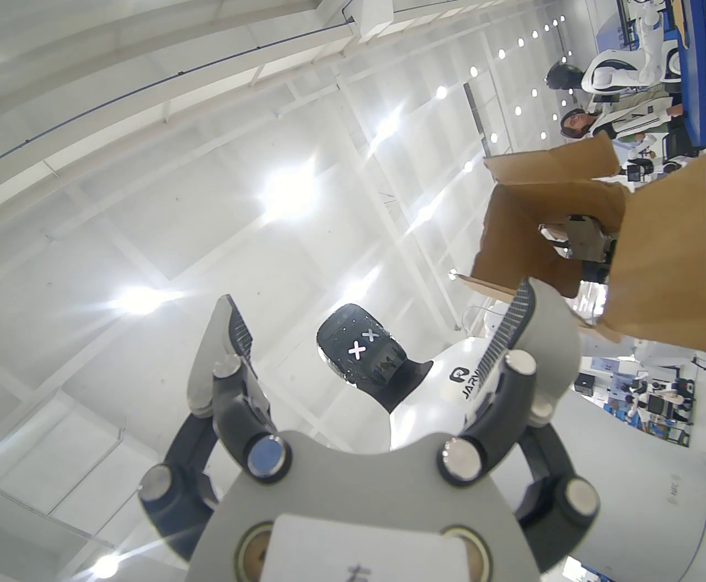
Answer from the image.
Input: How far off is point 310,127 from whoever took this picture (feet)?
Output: about 13.5 ft
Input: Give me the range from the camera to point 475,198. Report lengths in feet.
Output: about 19.4 ft
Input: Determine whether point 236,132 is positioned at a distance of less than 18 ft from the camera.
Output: yep
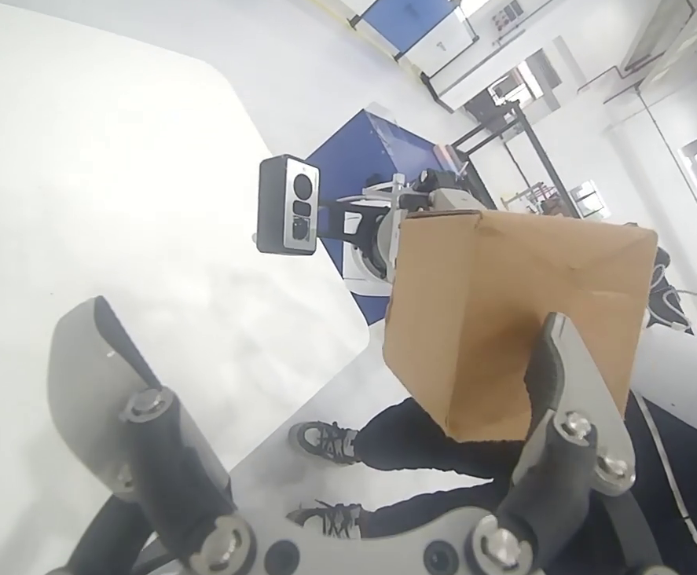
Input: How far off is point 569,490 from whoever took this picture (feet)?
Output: about 0.2 ft
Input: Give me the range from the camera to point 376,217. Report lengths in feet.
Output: about 1.1 ft
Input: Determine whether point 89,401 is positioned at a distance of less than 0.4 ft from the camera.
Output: yep
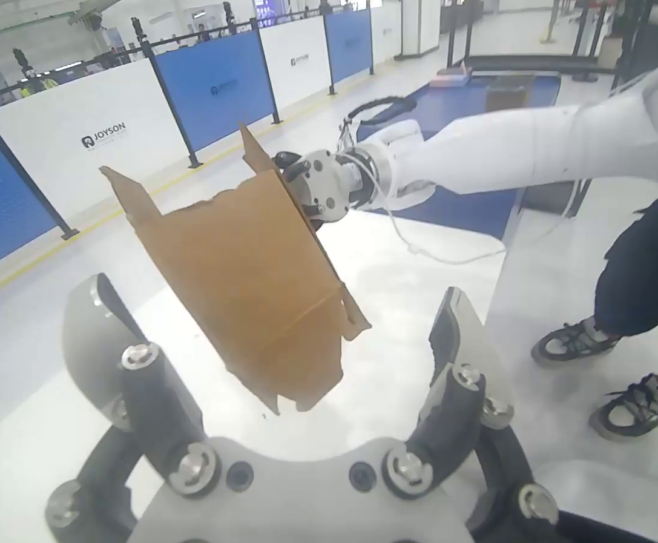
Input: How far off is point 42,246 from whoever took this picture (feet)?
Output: about 7.5 ft
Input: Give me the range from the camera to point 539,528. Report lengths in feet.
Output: about 0.2 ft
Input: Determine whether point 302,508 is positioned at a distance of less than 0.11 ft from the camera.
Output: nope
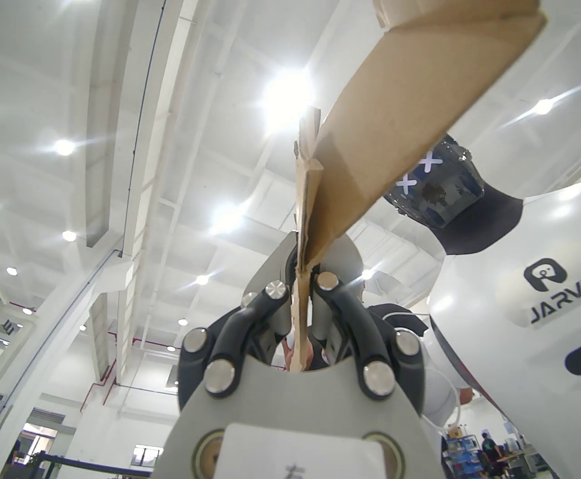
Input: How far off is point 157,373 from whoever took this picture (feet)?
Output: about 19.5 ft
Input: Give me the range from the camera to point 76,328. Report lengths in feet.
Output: about 13.0 ft
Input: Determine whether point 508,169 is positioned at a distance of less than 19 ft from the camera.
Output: yep
